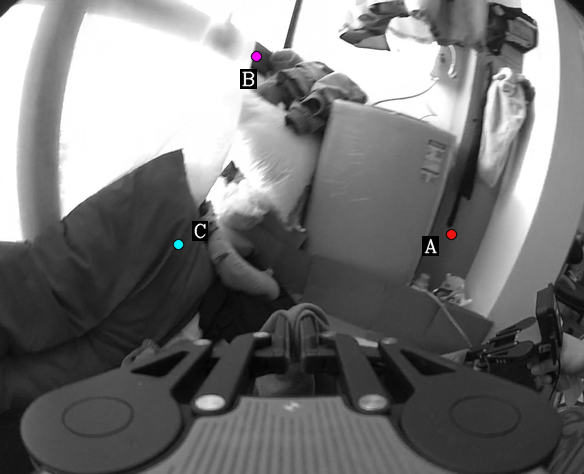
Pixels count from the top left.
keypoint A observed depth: 42.7 inches
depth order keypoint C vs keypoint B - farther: keypoint B
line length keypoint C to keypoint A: 42.5 inches
